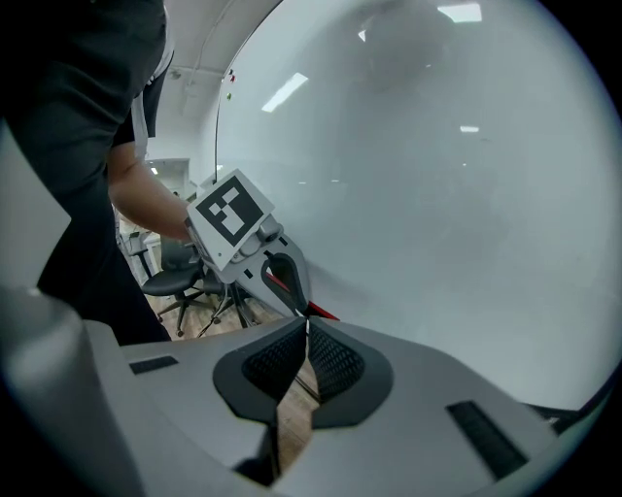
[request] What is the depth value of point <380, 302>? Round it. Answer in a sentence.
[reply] From the lens, point <380, 302> is about 16 centimetres away.
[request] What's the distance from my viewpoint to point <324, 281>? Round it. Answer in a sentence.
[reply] The estimated depth of point <324, 281> from the camera is 22 centimetres.
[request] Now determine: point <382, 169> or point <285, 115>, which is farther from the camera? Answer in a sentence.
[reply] Of point <382, 169> and point <285, 115>, the one sitting further away is point <285, 115>.
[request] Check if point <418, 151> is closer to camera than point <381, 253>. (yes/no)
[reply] yes
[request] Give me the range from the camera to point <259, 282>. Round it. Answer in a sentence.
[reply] Point <259, 282> appears at a camera distance of 17 centimetres.
